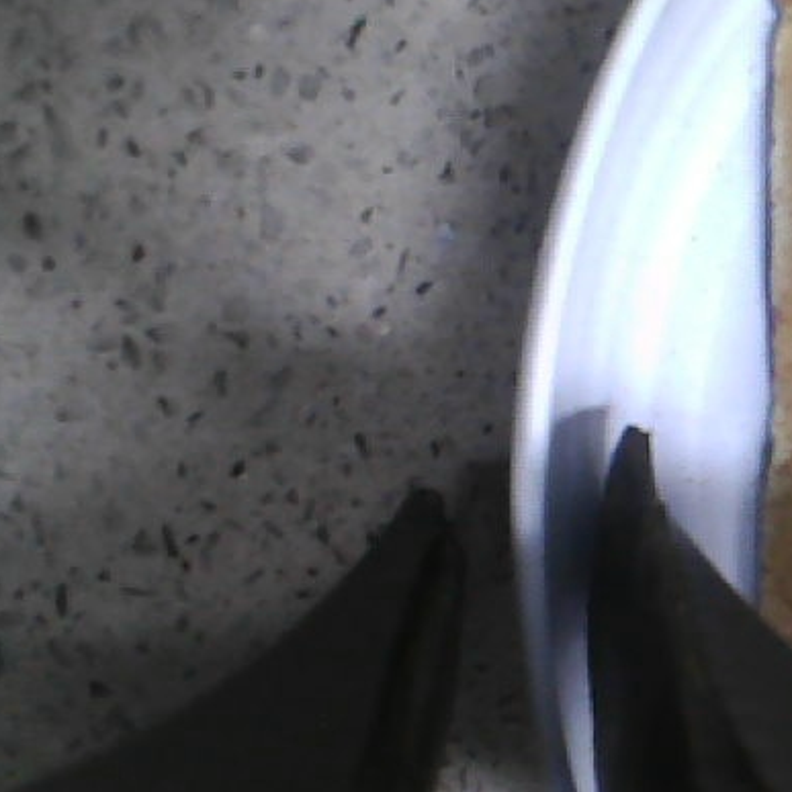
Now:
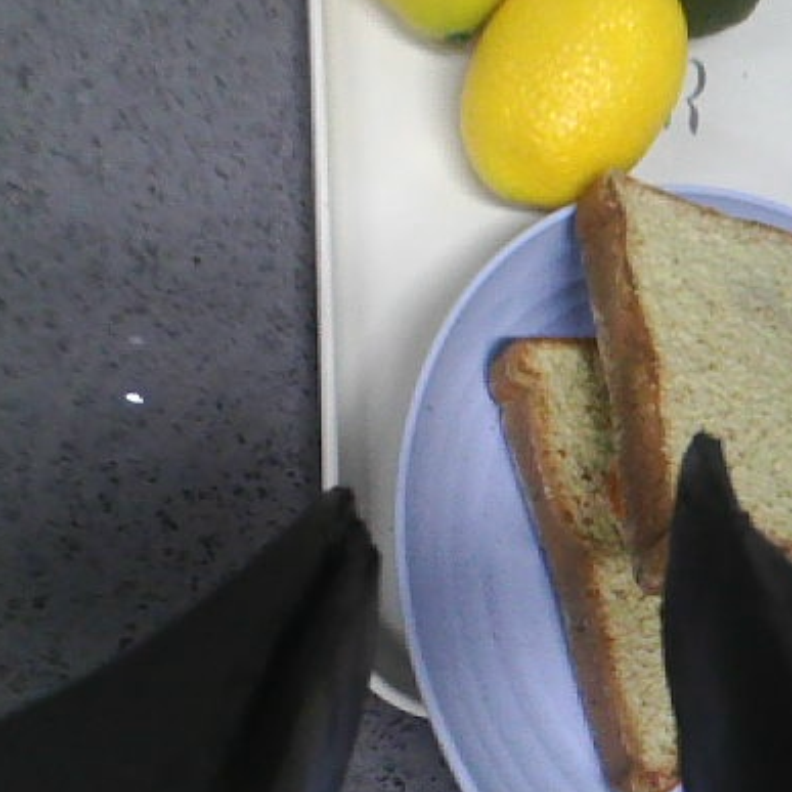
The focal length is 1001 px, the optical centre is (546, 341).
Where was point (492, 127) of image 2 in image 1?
out of view
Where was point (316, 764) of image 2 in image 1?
on the gripper
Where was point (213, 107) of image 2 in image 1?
out of view
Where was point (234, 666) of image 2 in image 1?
on the gripper
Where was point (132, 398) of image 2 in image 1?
out of view
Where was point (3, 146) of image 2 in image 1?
out of view
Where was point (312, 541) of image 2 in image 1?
on the gripper
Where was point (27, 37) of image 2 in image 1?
out of view
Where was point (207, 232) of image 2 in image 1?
out of view
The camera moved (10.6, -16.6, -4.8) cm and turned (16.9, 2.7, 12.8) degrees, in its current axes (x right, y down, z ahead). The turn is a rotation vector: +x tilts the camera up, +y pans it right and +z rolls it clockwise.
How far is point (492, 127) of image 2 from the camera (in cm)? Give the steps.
Same point in image 1: out of view, so can't triangulate
Estimated depth ≈ 28.1 cm
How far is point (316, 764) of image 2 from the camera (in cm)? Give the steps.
Same point in image 1: it moves with the camera, so can't triangulate
Estimated depth ≈ 9.3 cm
